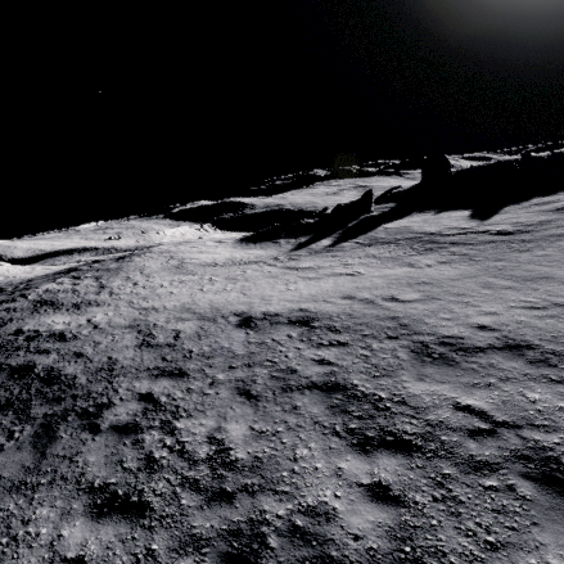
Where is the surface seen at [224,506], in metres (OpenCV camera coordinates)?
(-0.82, 3.20, 6.31)

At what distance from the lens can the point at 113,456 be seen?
788cm

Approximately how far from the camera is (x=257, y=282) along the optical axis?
19.1 metres

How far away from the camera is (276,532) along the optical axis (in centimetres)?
572

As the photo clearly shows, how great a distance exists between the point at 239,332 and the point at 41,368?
5.63 m

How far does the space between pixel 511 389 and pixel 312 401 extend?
3.68 m

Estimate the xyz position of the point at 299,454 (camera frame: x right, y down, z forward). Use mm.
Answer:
(308, 2776, 7040)

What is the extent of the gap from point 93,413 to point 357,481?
608cm

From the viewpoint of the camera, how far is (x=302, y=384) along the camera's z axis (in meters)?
9.11

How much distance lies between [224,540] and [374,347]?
225 inches

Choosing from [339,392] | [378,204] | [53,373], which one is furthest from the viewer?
[378,204]

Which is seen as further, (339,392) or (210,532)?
(339,392)

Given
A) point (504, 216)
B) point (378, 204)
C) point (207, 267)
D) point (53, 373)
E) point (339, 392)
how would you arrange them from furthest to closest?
point (378, 204)
point (504, 216)
point (207, 267)
point (53, 373)
point (339, 392)

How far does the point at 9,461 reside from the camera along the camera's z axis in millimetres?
8268

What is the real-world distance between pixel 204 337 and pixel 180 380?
2.61 metres

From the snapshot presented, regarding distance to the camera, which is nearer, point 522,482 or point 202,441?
point 522,482

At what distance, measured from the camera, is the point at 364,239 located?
27.7m

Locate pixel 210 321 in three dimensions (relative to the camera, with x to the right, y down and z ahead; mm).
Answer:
(-2397, 1281, 14129)

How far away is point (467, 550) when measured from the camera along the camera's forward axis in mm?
4962

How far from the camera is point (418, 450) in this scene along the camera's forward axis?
21.7 feet

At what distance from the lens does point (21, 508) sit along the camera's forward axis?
7058 mm

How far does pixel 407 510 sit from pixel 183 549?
2.97 m

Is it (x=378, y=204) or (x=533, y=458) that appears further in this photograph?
(x=378, y=204)
